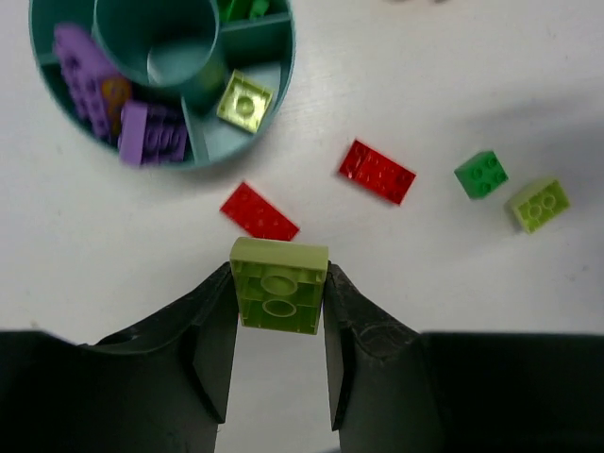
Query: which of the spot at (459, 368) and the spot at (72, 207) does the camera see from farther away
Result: the spot at (72, 207)
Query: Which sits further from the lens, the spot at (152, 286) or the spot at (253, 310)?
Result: the spot at (152, 286)
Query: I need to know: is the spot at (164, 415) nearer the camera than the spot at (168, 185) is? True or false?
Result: true
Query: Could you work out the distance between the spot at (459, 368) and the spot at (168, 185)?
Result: 31.1 cm
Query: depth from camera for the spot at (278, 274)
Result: 12.7 cm
